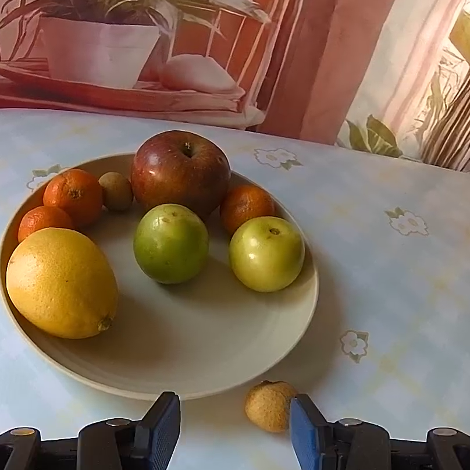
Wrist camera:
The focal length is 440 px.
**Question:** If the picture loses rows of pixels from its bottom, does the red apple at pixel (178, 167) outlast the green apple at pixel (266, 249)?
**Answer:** yes

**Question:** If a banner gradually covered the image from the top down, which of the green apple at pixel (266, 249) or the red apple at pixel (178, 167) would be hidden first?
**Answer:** the red apple

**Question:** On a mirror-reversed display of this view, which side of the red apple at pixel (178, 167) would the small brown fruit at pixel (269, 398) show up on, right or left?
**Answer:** left

